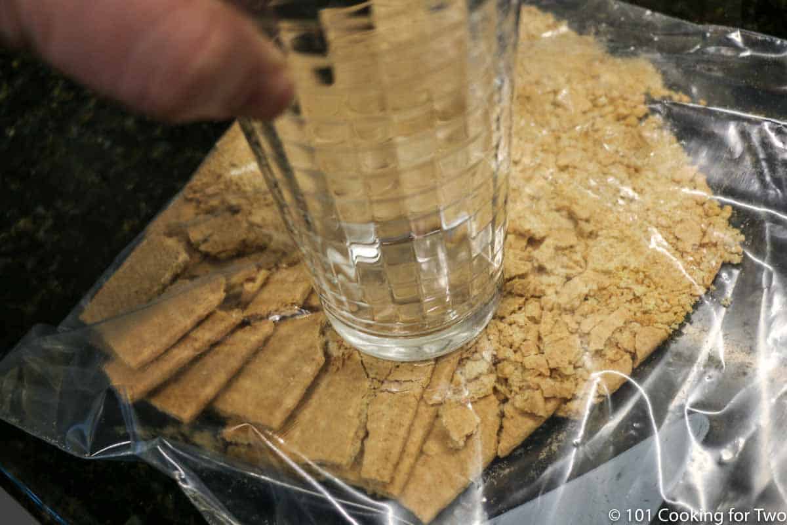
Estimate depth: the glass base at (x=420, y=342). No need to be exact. 33 cm.
